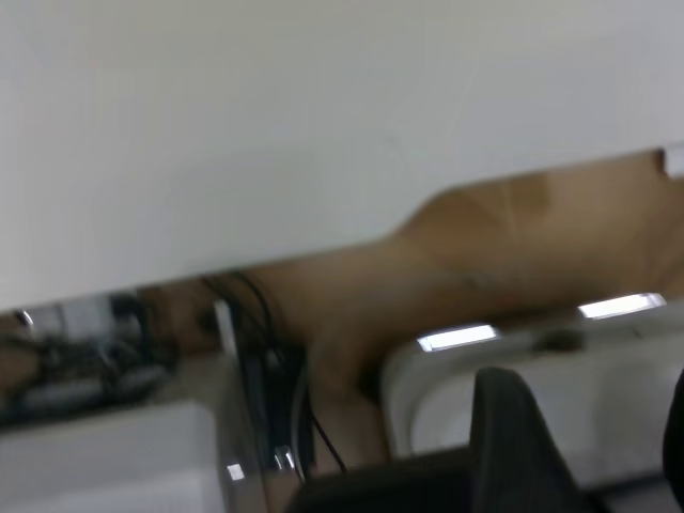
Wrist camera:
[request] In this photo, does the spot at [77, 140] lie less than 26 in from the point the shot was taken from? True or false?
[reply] true
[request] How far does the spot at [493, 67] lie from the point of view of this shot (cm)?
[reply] approximately 42.2 cm
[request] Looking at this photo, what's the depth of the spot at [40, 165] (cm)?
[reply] approximately 40.0 cm
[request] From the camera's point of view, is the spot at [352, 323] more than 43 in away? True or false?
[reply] false
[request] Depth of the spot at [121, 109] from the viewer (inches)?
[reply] approximately 15.8 in
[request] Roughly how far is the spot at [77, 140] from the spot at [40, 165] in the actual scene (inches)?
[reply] approximately 1.1 in
